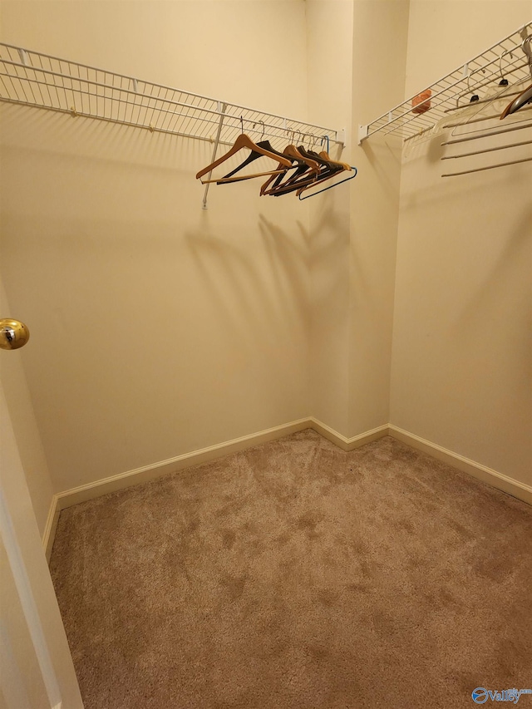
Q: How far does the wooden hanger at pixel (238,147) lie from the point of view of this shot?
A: Approximately 143.8 centimeters
